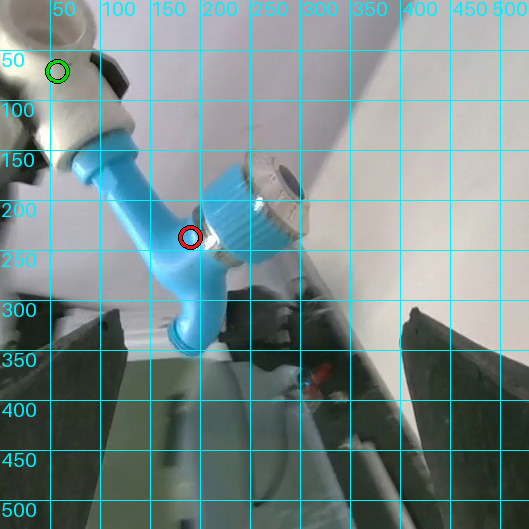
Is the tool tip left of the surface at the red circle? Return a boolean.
False
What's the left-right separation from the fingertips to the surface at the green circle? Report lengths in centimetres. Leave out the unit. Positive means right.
-8.1
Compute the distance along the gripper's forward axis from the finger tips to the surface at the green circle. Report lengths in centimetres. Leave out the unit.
9.3
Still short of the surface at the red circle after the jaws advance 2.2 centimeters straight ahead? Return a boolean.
True
